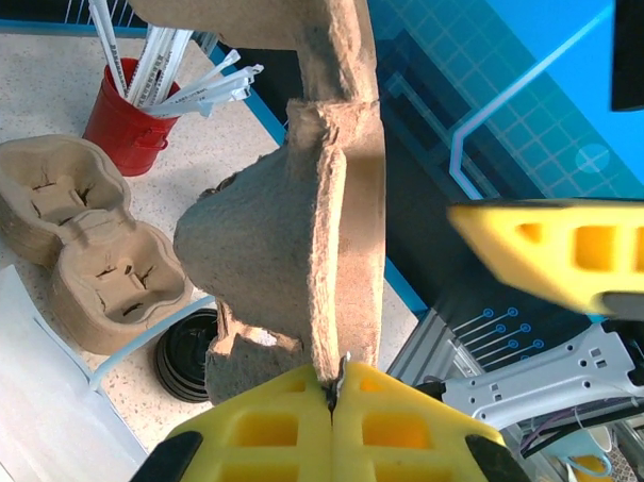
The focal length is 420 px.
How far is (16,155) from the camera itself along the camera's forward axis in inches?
14.66

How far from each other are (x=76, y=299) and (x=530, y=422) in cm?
76.5

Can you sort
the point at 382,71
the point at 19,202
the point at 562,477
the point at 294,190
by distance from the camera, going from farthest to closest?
the point at 562,477 > the point at 382,71 > the point at 19,202 > the point at 294,190

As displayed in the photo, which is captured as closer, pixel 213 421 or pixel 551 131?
pixel 213 421

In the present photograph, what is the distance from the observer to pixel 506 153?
2.153 ft

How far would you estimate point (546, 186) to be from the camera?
0.639m

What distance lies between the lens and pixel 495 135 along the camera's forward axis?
65.4cm

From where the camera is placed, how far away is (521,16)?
0.581m

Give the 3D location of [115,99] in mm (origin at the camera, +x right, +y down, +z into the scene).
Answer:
(-235, -161, 469)

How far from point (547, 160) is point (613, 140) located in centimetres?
8.7

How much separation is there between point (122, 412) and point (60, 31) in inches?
22.50

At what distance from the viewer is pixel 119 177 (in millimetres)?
424

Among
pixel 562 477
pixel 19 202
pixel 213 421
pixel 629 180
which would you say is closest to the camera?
pixel 213 421

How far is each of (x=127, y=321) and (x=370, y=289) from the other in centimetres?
30.5

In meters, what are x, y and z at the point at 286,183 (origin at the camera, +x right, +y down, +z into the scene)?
(-0.008, -0.013, 0.091)

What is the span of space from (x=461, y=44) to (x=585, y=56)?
0.174 meters

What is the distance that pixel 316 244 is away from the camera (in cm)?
7.7

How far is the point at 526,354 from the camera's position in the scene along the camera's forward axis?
2.489ft

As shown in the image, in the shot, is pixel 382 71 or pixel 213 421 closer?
pixel 213 421

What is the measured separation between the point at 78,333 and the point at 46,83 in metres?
0.384

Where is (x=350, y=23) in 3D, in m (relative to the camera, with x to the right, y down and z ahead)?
(0.005, -0.041, 0.077)

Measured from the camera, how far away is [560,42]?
0.567 meters

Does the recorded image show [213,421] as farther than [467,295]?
No
